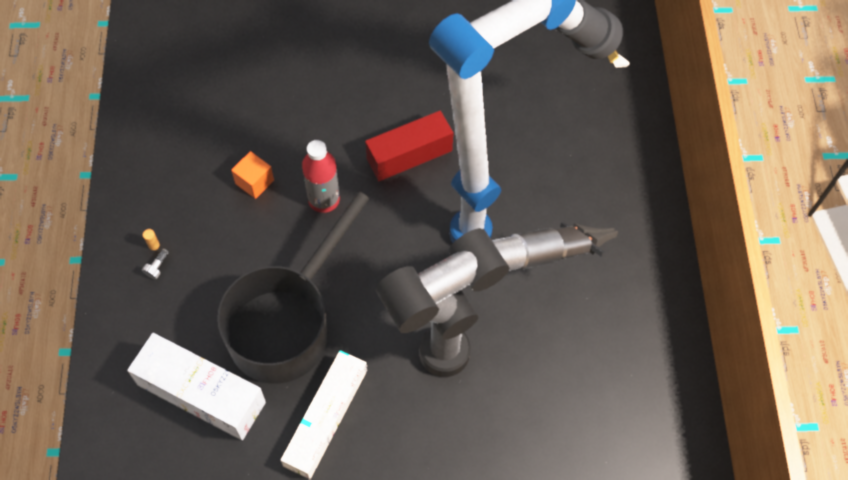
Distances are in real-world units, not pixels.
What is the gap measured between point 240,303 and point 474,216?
0.416 m

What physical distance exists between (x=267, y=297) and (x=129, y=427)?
30.6cm

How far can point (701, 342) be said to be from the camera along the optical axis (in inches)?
70.96

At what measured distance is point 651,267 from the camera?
1862 millimetres

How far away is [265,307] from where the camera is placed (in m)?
1.814

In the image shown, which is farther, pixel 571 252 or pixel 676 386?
pixel 676 386

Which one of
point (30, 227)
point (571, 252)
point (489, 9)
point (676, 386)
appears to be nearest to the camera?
point (571, 252)

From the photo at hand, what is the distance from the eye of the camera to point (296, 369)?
67.87 inches

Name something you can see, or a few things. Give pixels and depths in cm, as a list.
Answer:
- box (324, 415): 169.7 cm

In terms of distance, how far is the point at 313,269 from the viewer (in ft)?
5.730

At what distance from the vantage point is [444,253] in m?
1.869

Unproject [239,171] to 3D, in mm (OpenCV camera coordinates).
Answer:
(-322, -119, 1879)

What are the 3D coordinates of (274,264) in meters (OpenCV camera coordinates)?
(-0.257, 0.042, 1.854)

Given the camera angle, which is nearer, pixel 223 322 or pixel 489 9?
pixel 223 322

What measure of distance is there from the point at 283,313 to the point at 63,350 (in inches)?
44.87

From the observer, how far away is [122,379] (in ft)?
5.770

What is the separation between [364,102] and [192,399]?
25.70 inches

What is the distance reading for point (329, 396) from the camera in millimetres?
1710
